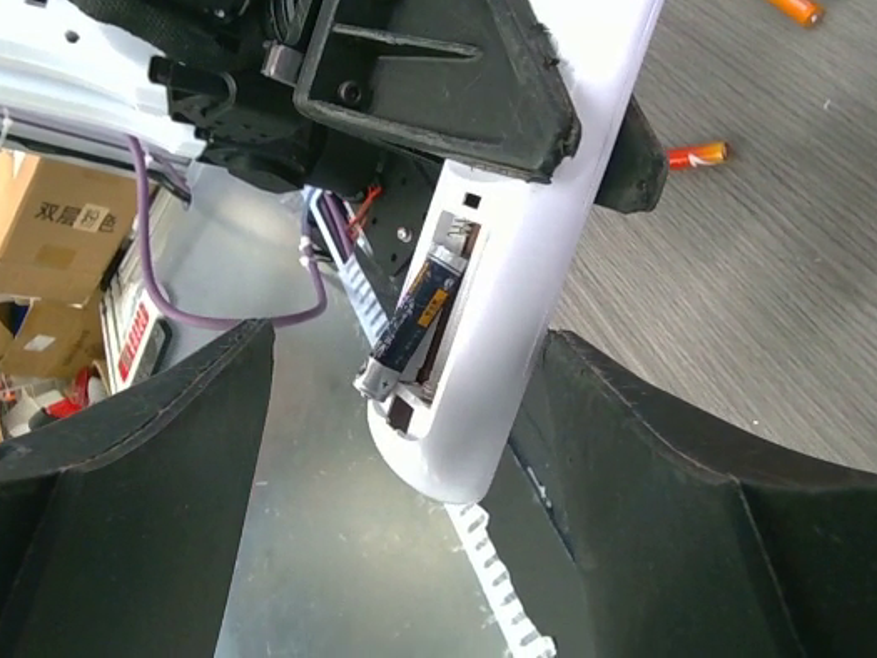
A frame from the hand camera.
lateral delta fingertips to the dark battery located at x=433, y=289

0.6 cm right

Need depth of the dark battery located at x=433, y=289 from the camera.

16.1 cm

